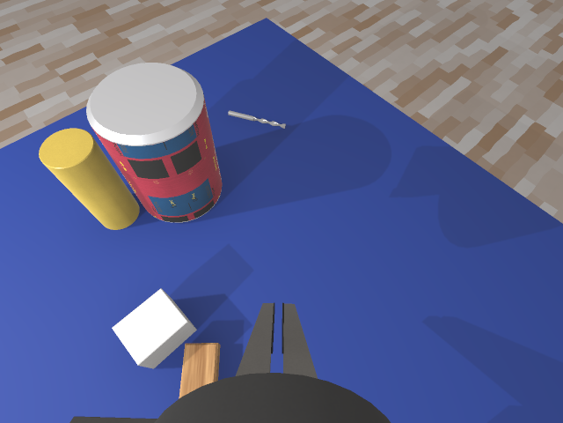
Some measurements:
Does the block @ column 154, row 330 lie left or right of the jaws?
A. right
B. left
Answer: B
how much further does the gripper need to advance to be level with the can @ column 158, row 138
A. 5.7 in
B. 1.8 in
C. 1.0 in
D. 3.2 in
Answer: B
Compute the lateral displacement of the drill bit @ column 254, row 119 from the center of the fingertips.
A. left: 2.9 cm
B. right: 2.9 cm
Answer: A
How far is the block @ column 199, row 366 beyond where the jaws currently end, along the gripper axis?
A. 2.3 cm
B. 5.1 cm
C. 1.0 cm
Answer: A
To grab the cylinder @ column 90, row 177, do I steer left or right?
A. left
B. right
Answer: A
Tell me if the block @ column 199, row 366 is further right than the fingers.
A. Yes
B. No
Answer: B
